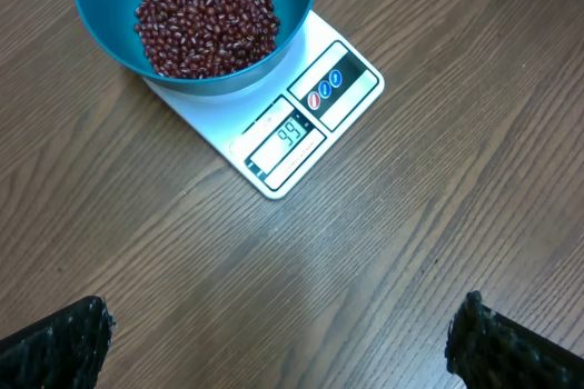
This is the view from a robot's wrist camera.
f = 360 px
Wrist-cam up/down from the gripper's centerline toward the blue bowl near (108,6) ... up
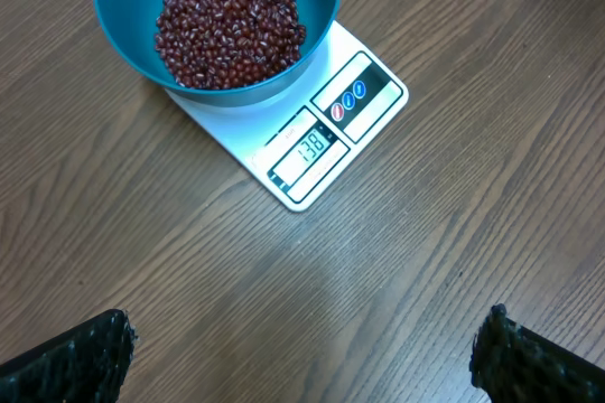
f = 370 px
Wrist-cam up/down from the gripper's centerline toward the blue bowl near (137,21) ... up
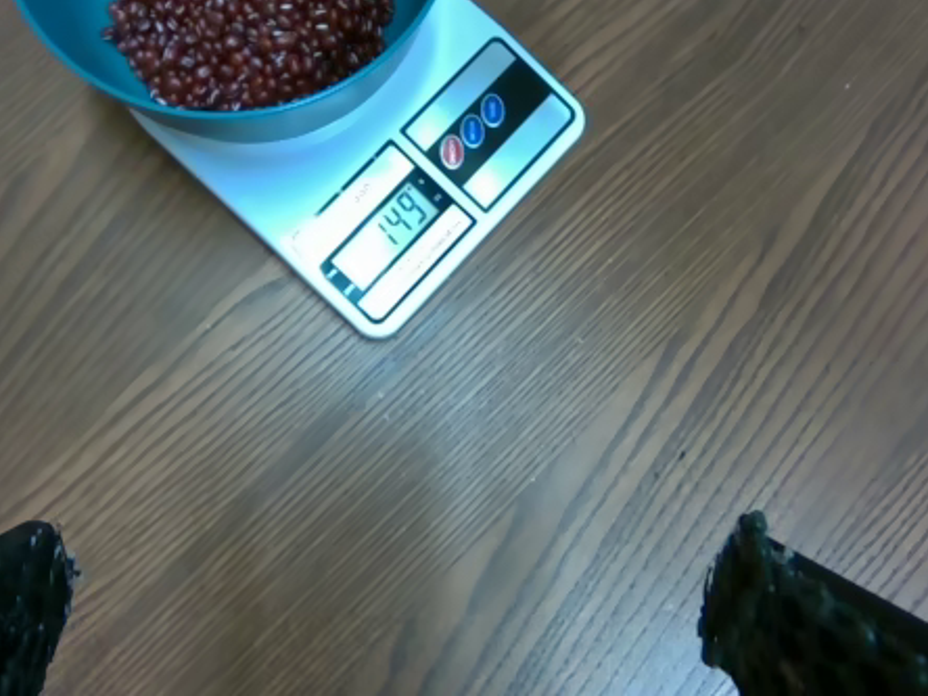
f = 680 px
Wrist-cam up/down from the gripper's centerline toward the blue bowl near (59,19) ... up
